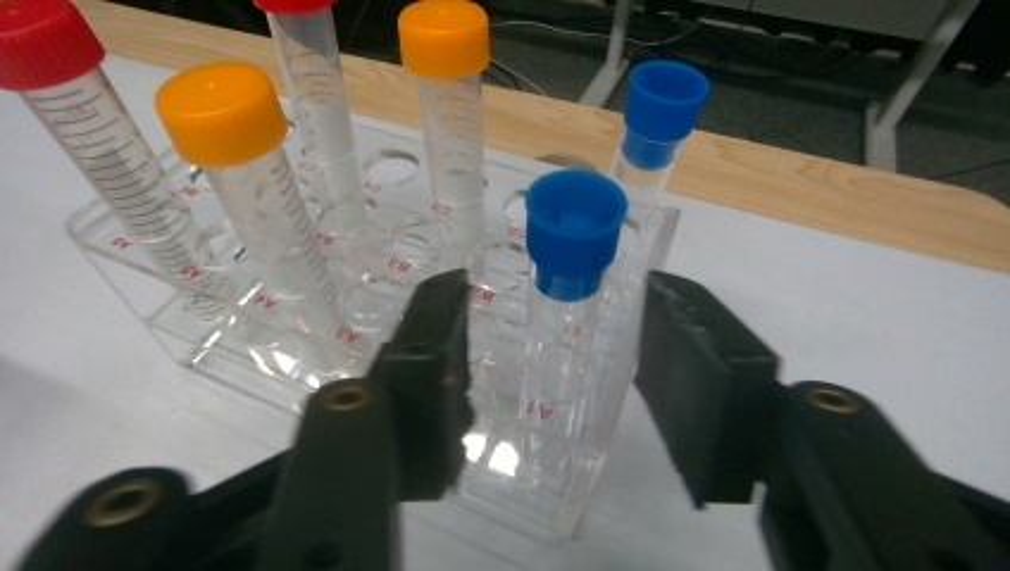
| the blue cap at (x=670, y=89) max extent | 2.2 centimetres |
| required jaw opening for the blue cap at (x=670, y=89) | 1.4 centimetres |
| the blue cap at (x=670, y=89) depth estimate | 10.8 centimetres |
